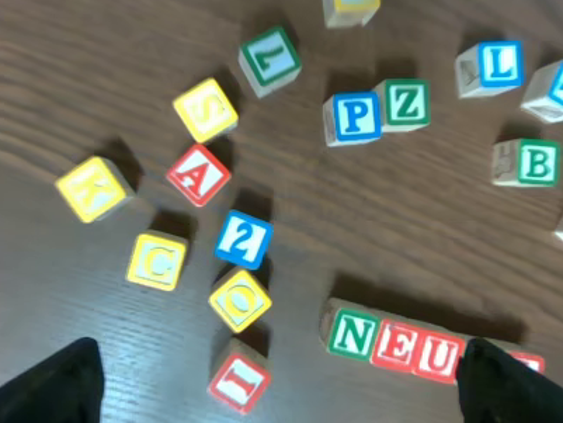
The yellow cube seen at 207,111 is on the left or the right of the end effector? Left.
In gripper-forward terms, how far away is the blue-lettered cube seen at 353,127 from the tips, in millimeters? 212 millimeters.
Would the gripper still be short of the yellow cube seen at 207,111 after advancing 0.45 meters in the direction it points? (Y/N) N.
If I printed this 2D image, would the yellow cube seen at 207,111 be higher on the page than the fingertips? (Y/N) Y.
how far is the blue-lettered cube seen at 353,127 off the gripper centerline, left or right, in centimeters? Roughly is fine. Right 5 centimeters.
